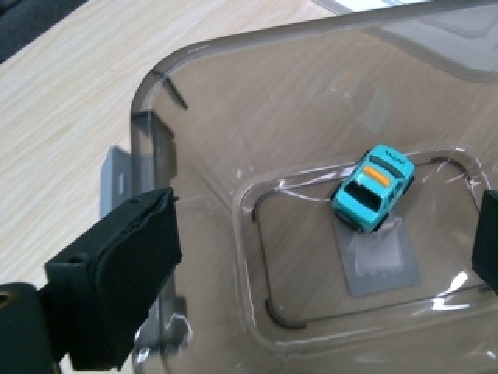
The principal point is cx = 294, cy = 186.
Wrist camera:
Could you estimate the x, y, z coordinates of the toy car relative to the camera? I'd like them in m, and the axes are x right, y down, z forward.

(0.054, 0.001, 0.234)

